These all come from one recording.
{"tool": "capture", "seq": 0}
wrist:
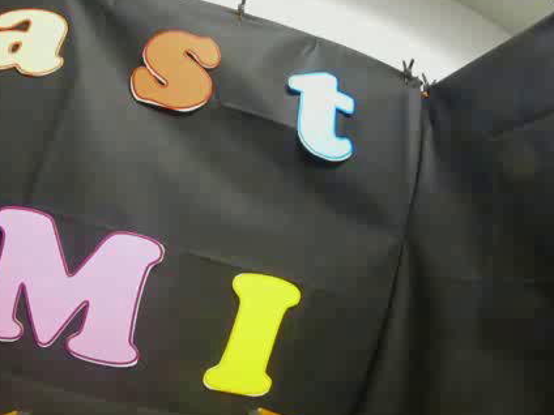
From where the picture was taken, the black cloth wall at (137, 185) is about 0.83 metres away.
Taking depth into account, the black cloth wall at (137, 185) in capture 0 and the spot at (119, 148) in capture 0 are 0.10 metres apart.
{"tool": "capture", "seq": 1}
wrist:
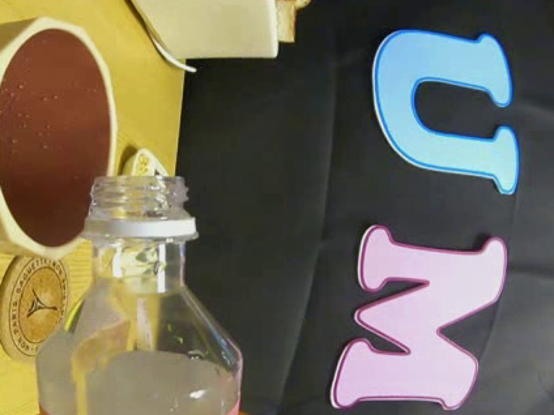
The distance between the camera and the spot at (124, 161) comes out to 0.43 metres.
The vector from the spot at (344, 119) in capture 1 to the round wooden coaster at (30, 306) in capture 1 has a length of 0.60 metres.
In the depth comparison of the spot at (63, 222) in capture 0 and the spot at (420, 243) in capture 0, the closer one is the spot at (63, 222) in capture 0.
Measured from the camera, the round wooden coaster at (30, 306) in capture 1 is 0.23 metres away.
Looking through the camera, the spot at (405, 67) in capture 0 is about 1.32 metres away.
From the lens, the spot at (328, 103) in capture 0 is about 1.08 metres away.
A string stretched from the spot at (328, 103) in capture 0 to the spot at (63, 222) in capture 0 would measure 0.73 metres.
